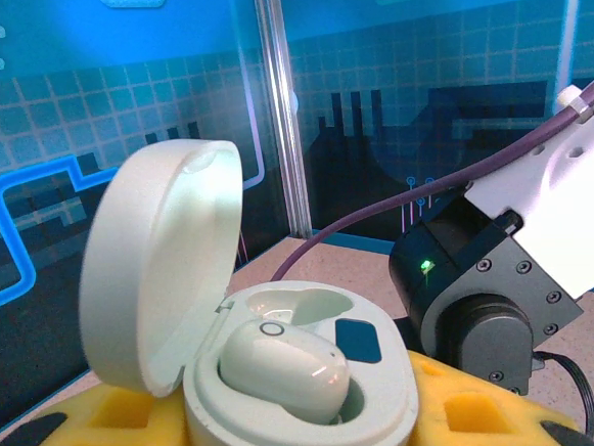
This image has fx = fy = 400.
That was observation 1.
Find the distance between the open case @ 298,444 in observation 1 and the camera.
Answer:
50 millimeters
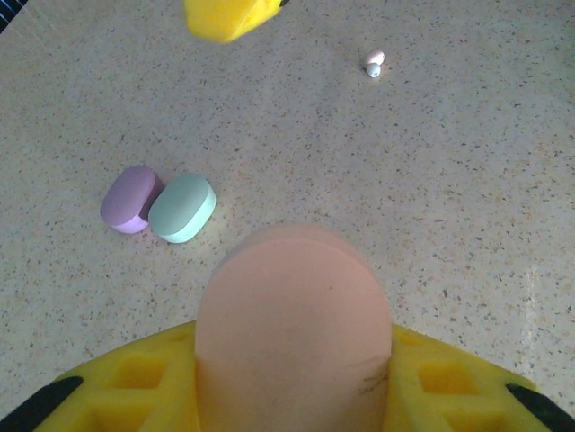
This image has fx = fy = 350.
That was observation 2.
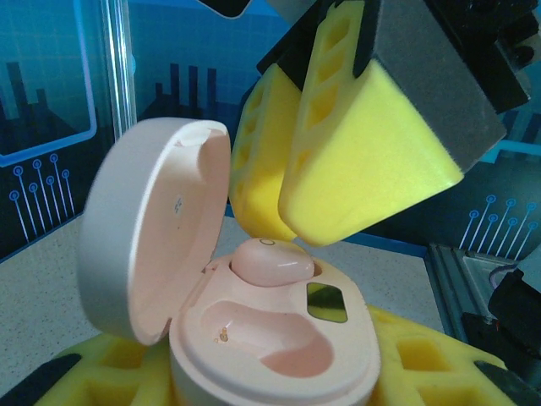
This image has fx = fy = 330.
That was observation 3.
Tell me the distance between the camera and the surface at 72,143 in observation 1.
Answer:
546 millimeters
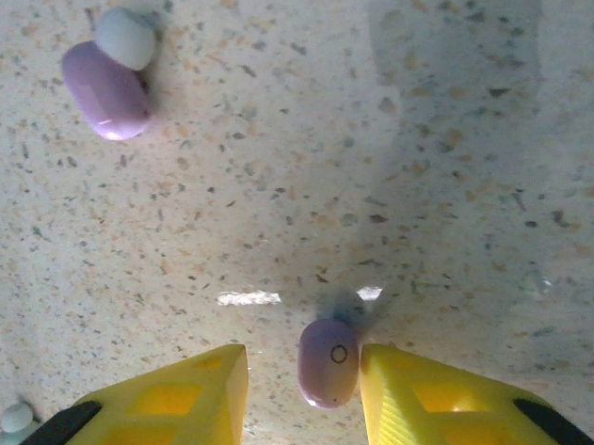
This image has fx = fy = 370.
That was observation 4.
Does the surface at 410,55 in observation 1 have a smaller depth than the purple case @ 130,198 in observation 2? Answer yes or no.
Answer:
No
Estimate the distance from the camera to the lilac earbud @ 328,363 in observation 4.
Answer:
90 millimeters
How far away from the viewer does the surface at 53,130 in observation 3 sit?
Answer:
607 millimeters
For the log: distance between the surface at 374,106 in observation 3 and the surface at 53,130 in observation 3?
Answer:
698 millimeters
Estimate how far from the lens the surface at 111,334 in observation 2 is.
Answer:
270 millimeters
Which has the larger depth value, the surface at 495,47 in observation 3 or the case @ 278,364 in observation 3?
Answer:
The surface at 495,47 in observation 3
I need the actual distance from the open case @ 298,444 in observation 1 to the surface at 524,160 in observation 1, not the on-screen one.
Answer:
174 millimeters
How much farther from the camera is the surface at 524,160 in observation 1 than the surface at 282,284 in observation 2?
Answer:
114 millimeters
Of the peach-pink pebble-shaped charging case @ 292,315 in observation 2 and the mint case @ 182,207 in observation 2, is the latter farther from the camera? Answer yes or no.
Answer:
Yes
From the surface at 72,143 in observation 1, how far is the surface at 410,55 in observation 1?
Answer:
543 millimeters
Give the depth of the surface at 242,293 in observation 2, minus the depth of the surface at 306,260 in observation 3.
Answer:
-22 millimeters
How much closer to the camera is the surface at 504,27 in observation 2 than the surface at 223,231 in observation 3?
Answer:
353 millimeters
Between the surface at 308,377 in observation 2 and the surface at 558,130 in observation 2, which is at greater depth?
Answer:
The surface at 558,130 in observation 2
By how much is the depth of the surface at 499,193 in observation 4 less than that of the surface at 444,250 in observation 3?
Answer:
615 millimeters
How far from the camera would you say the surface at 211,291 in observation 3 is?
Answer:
77 millimeters
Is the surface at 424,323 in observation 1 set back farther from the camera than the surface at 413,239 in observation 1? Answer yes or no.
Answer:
No
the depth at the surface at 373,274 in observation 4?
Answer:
89 millimeters
